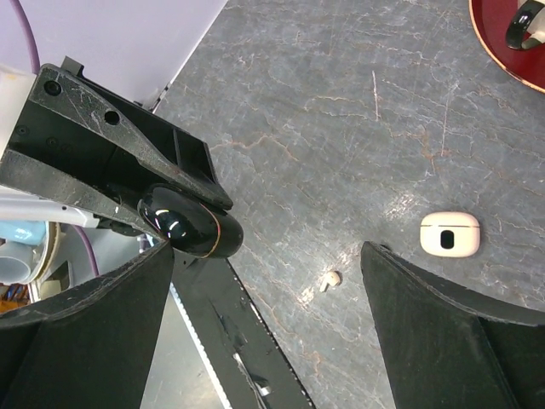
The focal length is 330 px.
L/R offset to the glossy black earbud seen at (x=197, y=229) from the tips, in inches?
1.2 in left, approximately.
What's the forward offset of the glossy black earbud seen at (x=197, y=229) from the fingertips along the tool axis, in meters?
The glossy black earbud seen at (x=197, y=229) is 0.007 m ahead.
